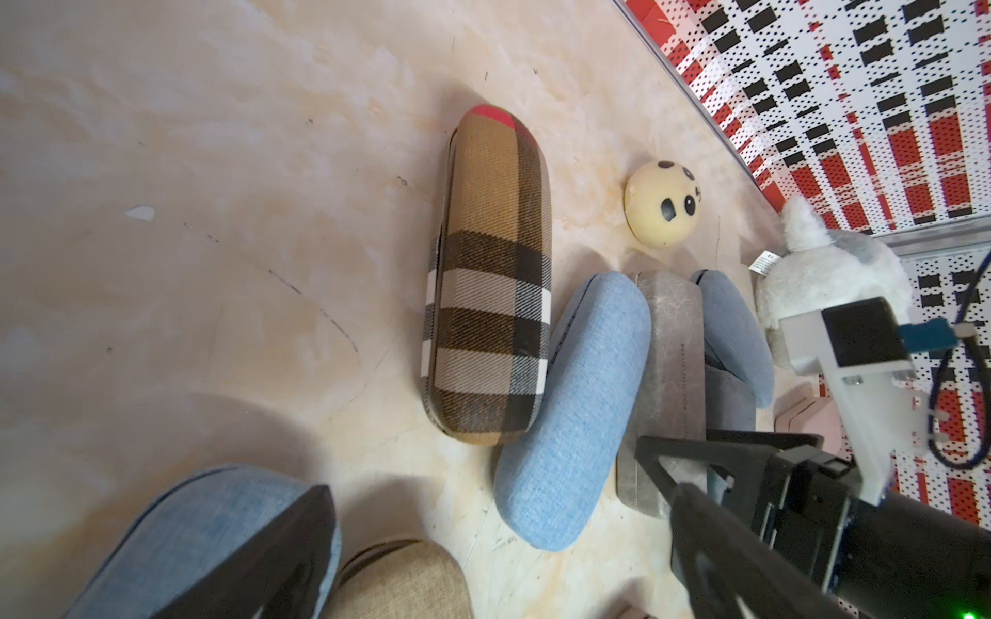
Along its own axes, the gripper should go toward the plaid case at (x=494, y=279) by 0.1 inches left and 1.1 inches up.
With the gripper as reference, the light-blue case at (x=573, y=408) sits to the right.
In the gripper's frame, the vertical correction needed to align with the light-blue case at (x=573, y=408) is 1.6 inches down.
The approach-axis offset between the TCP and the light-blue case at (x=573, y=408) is 3.1 inches.
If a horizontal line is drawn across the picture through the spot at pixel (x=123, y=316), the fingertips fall below it.
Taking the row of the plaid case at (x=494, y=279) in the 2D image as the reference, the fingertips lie below it.
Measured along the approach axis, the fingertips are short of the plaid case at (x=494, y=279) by 3.2 inches.
